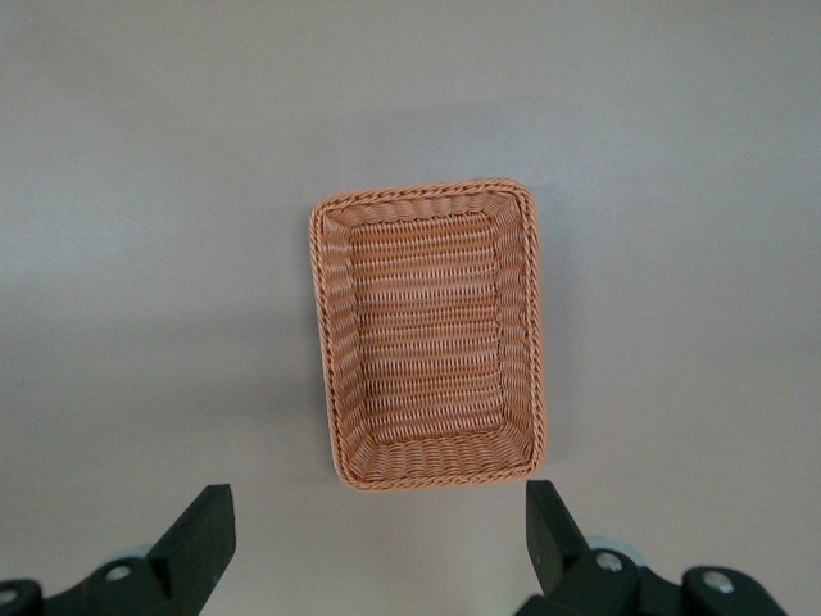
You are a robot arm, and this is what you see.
The approach-axis offset between the TCP and the basket at x=426, y=270 is 437 millimeters.
Measured sideways from the fingers, the position of the basket at x=426, y=270 is 30 millimeters to the right.
From the hand camera's perspective, the basket at x=426, y=270 is offset from the gripper centerline by 57 millimeters up.
